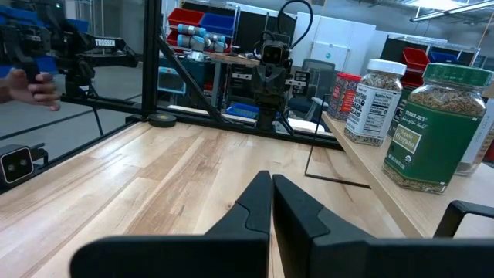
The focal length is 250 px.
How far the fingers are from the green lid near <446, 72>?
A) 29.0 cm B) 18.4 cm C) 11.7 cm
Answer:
B) 18.4 cm
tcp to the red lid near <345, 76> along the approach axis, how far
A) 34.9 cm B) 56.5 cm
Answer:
A) 34.9 cm
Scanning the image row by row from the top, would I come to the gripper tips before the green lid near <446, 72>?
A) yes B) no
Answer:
B) no
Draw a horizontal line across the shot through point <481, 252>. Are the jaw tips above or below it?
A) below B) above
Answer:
B) above
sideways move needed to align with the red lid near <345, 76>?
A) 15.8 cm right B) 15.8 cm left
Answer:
A) 15.8 cm right
